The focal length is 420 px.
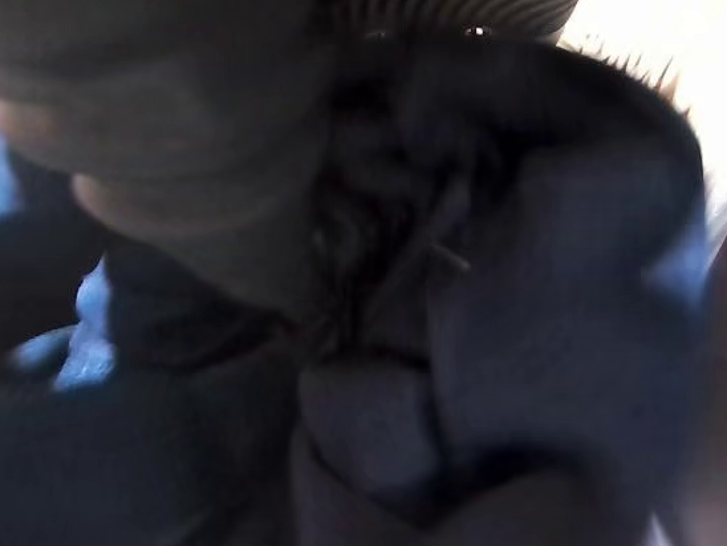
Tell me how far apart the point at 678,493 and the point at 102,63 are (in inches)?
5.31

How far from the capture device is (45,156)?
0.060 meters

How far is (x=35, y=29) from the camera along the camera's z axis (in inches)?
2.17

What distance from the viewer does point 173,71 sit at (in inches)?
2.32

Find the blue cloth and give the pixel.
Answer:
[559,292]

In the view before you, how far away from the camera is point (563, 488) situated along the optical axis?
0.221ft

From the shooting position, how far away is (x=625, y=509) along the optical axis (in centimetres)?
6.8

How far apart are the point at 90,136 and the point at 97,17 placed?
0.015m

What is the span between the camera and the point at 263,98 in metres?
0.062

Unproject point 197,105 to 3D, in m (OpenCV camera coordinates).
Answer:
(-0.022, -0.022, 0.057)

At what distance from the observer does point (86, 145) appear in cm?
5.8

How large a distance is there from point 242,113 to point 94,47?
0.068 ft

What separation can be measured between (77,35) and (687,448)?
120 mm

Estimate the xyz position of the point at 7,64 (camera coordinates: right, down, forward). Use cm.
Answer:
(-4.9, -2.9, 5.8)

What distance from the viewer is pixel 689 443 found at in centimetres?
7.5
